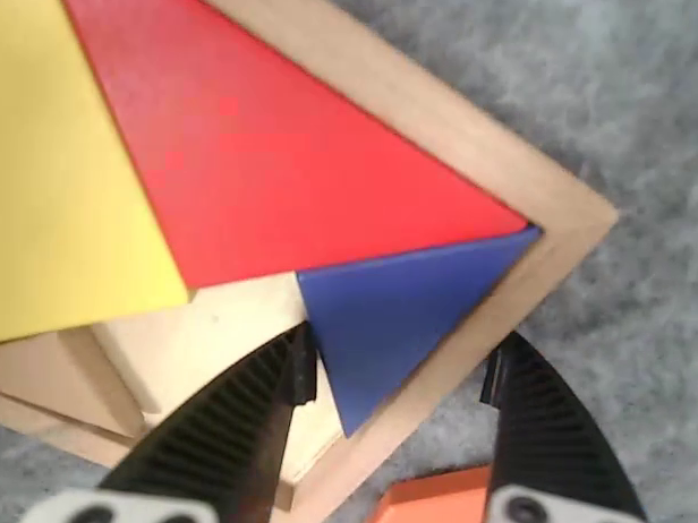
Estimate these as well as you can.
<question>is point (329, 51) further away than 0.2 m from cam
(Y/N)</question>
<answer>N</answer>
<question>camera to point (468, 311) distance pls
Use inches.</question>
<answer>Maybe 4.3 in.</answer>
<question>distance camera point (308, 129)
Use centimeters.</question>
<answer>It's 9.0 cm away.</answer>
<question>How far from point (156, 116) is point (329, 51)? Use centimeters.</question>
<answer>It's about 3.2 cm.</answer>
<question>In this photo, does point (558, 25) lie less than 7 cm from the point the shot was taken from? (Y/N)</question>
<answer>N</answer>
